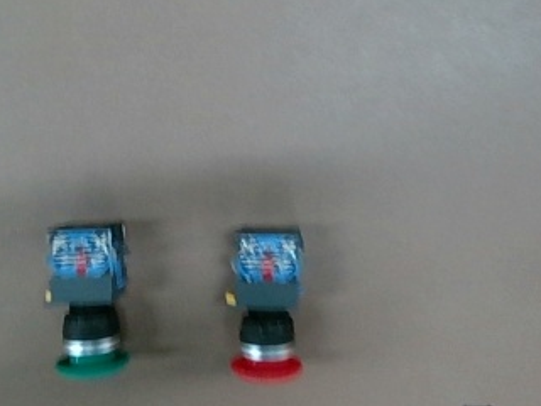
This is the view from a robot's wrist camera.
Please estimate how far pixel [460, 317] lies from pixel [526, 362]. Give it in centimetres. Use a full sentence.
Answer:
The Euclidean distance from pixel [460, 317] to pixel [526, 362] measures 4.6 centimetres.
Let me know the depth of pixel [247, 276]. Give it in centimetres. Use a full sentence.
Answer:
Pixel [247, 276] appears at a camera distance of 33.9 centimetres.
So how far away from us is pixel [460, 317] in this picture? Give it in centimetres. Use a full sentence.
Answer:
The camera is separated from pixel [460, 317] by 36.1 centimetres.
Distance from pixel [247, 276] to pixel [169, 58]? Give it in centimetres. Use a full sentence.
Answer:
Pixel [169, 58] and pixel [247, 276] are 12.3 centimetres apart.
